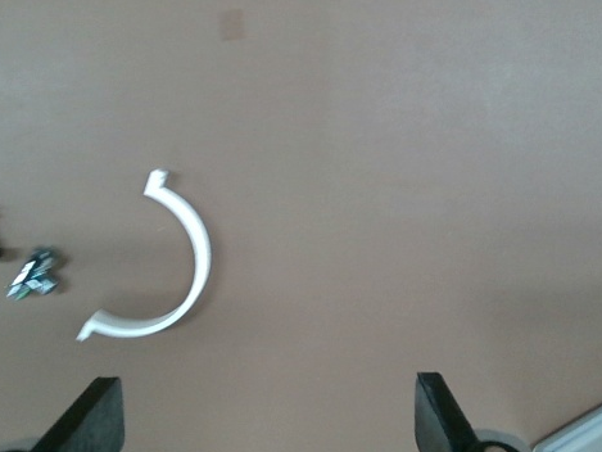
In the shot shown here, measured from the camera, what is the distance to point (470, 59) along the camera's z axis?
0.505 metres

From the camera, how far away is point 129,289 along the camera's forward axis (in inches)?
21.26

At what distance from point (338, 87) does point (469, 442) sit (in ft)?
1.435

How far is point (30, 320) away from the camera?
544mm

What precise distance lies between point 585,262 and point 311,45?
376mm

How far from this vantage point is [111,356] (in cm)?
55.1

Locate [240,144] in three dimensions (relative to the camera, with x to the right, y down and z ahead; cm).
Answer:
(-6.3, -8.6, 51.7)

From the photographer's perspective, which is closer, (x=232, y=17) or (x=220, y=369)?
(x=232, y=17)

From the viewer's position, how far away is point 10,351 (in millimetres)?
549

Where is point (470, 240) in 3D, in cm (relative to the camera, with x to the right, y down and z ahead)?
(18.2, 1.5, 53.5)

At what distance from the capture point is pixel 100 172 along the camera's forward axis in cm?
52.1

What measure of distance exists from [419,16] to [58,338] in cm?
51.5

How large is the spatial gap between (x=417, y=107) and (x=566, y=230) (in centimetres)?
21.0

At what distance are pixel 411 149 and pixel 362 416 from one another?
0.983 feet

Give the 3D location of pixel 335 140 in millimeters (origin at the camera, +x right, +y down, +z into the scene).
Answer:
(36, -90, 517)

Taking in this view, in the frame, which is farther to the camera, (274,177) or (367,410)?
(367,410)

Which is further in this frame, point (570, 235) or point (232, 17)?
point (570, 235)

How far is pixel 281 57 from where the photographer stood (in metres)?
0.504

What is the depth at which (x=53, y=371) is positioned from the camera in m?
0.553

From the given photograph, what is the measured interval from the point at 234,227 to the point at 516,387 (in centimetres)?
35.9

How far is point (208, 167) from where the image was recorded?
0.521 metres
